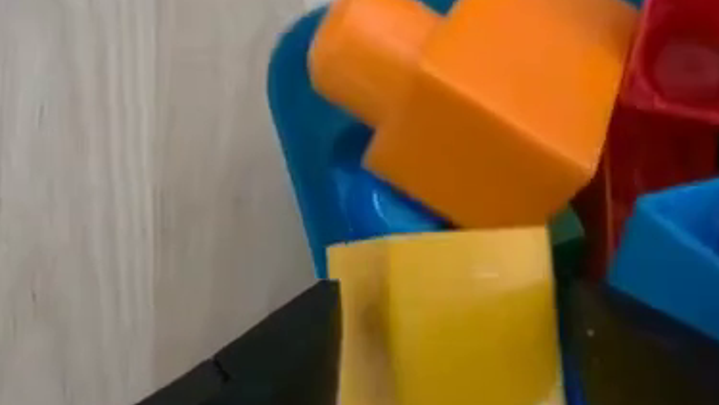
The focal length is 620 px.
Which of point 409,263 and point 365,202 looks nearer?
point 409,263

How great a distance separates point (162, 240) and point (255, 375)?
0.13 m

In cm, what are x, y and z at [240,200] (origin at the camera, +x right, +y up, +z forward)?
(-3.7, 0.1, 19.7)

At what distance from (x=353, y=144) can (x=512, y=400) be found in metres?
0.07

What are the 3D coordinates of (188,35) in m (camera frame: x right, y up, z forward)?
(-0.055, 0.055, 0.206)

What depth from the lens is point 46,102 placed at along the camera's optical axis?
0.656ft

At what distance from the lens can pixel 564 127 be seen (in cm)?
11.2

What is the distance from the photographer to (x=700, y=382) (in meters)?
0.07

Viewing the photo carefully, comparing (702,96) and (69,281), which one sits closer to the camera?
(702,96)

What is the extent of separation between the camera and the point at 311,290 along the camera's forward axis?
3.94 inches

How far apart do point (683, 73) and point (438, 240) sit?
69mm

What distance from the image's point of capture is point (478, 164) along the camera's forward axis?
118 mm

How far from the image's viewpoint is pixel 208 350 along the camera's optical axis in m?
0.19

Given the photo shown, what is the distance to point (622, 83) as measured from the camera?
0.12 meters

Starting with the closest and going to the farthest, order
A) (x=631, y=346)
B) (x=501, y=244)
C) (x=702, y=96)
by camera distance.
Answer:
(x=631, y=346) → (x=501, y=244) → (x=702, y=96)

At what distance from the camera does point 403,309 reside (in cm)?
9.5

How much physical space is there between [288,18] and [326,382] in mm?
148

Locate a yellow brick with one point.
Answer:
(453, 352)
